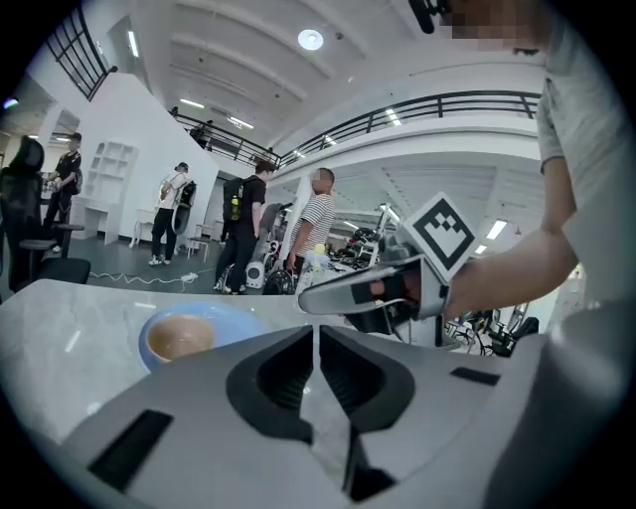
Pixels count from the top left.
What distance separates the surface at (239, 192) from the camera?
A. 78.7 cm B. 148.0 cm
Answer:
B.
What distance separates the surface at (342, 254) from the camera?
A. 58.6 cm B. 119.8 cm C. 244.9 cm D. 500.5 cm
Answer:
C.
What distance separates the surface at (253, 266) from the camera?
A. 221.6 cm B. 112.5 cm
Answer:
A.
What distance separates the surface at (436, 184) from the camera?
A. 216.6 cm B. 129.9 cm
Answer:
A.
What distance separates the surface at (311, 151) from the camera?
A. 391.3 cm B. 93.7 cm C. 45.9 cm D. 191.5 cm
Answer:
A.
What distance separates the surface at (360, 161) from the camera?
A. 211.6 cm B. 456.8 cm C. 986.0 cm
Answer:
A.
